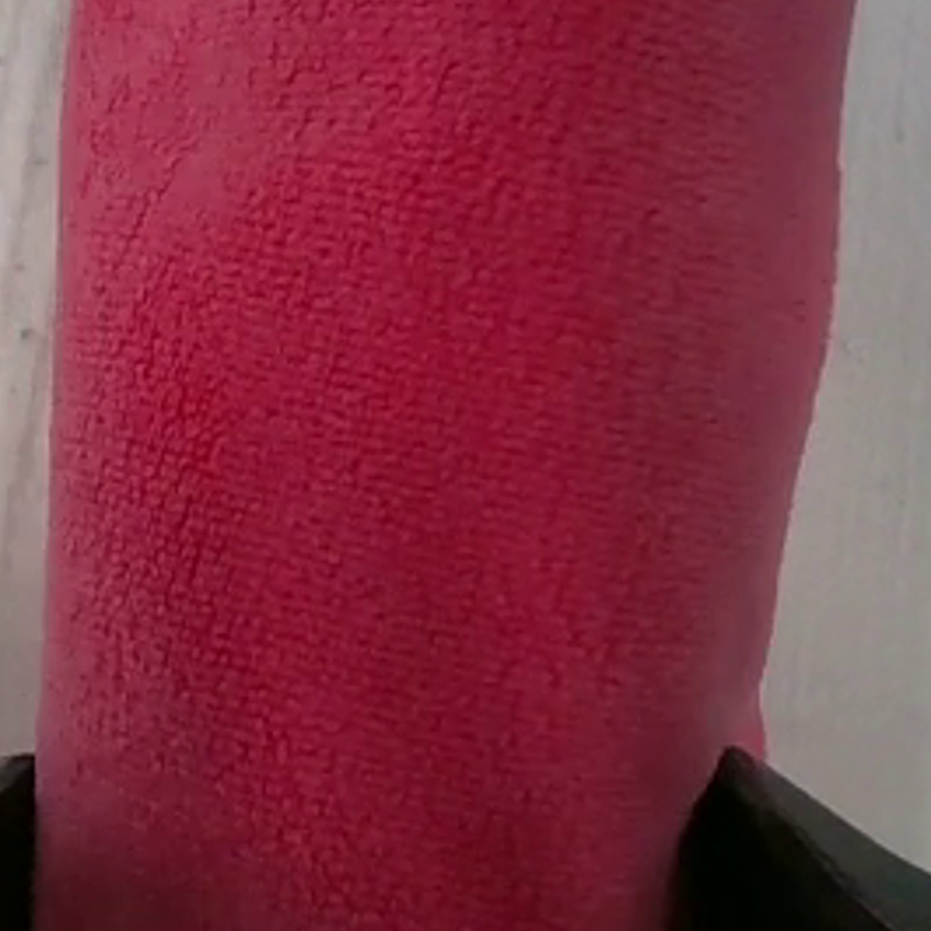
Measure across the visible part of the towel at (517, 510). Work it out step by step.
Physical span ≈ 6.7 cm
Edges: (54, 469), (783, 535)
Apparent span = √((783 − 54)² + (535 − 469)²) = 732 px
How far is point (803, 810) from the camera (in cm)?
12.3
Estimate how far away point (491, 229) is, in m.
0.112
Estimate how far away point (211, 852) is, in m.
0.117
